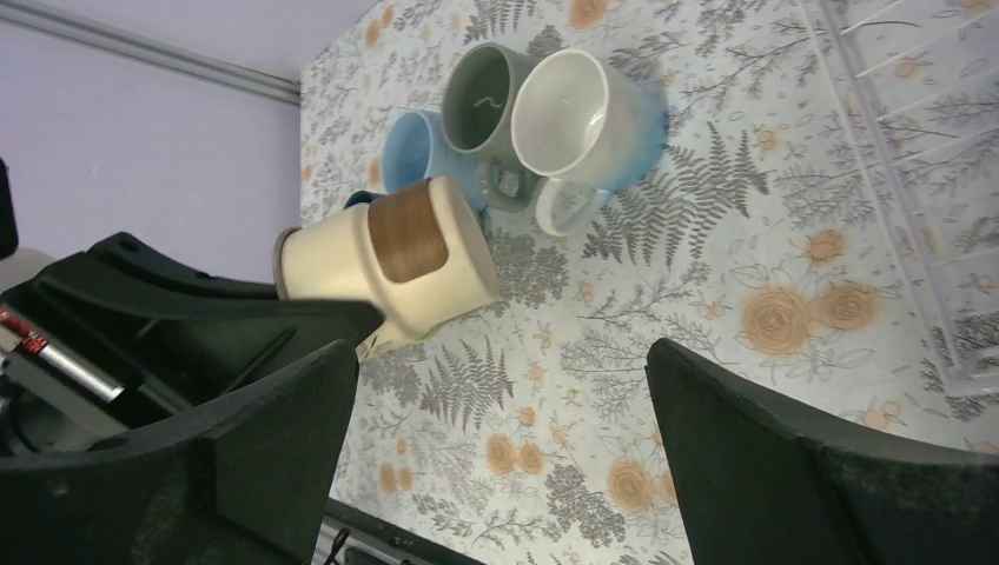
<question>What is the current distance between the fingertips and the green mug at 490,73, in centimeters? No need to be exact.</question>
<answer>35</answer>
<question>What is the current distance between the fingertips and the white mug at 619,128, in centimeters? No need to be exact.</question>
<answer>24</answer>
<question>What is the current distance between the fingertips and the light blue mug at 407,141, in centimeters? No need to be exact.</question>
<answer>43</answer>
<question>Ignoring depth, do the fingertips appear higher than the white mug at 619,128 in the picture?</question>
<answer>no</answer>
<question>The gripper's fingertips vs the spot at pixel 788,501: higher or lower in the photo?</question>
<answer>higher</answer>
